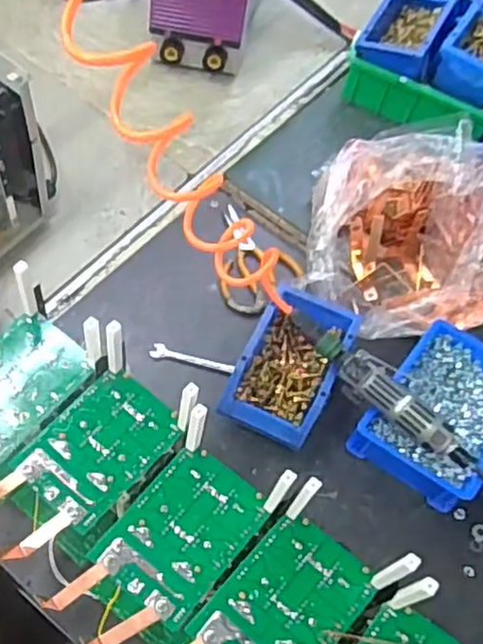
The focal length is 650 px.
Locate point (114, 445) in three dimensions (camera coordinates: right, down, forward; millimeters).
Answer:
(-133, 132, 655)

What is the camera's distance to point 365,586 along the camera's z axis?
615mm

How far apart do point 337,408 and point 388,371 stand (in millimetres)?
72

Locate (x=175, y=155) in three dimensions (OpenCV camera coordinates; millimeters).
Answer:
(-113, -245, 1066)

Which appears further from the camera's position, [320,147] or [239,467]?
[320,147]

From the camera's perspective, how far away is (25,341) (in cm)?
71.2

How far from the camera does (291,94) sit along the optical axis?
115.8cm

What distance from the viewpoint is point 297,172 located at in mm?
1053

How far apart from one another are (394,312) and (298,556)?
1.296 ft

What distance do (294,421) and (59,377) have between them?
0.956ft

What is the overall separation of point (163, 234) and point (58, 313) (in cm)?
19.7

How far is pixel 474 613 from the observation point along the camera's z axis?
2.424ft

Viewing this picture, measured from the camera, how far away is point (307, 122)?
112.6 cm

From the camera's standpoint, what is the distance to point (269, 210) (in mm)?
1010

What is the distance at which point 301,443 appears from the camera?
0.787 meters

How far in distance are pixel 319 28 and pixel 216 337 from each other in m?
0.585

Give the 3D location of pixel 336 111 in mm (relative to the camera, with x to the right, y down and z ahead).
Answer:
(130, -310, 1135)

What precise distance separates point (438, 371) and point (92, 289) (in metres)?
0.468

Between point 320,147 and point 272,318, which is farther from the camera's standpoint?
point 320,147

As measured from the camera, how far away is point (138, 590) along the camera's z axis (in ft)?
1.901
